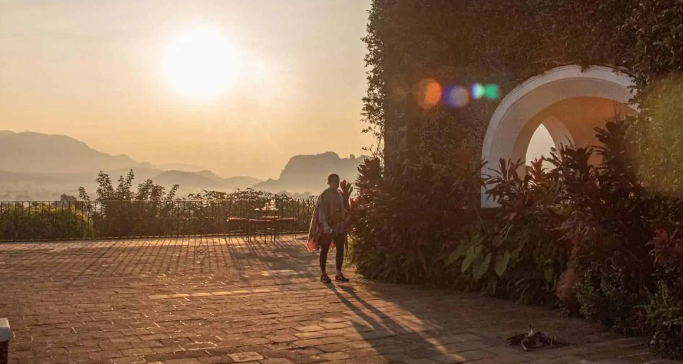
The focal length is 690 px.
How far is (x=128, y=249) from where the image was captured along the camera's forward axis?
54.4 ft

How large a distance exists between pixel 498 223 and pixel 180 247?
9660 mm

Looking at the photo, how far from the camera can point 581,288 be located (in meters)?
7.73

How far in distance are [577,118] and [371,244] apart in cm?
629

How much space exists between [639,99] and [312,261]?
320 inches

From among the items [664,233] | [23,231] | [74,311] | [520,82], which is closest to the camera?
[664,233]

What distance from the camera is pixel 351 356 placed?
6296mm

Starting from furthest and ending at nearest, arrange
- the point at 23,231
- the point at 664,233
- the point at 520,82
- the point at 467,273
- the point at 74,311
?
1. the point at 23,231
2. the point at 520,82
3. the point at 467,273
4. the point at 74,311
5. the point at 664,233

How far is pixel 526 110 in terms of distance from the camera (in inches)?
493

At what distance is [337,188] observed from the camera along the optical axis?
11573mm

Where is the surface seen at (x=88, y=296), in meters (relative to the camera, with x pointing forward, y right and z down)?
(9.62, -3.47, 1.55)

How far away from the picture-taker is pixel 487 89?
1296cm

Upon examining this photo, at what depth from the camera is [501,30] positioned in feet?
41.1

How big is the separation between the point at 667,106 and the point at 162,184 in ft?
66.1

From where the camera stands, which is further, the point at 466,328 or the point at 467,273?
the point at 467,273

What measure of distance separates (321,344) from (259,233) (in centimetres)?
1530

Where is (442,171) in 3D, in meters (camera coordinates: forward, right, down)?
(11.47, 1.68, -0.18)

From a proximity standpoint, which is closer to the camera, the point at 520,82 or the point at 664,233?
the point at 664,233

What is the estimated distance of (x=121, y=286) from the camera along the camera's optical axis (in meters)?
10.5

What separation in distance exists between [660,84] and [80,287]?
8302 mm

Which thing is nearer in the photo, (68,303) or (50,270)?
(68,303)

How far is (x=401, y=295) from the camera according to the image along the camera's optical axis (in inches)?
391

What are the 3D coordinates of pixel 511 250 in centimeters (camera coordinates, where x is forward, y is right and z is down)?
(970, 237, 95)
